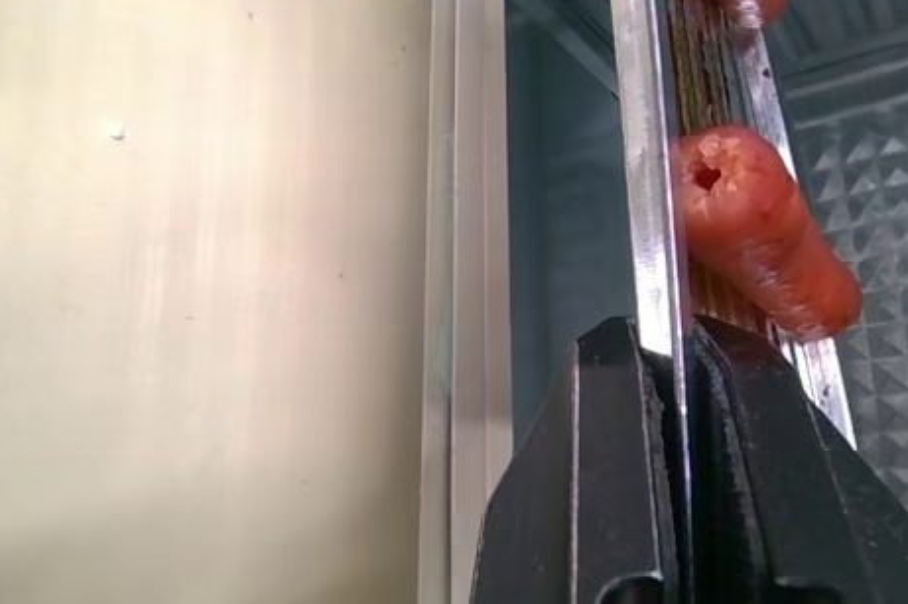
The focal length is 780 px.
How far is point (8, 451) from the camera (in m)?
0.133
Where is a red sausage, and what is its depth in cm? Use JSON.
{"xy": [747, 215], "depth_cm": 10.1}
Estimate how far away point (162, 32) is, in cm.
18.0
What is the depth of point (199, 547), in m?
0.160
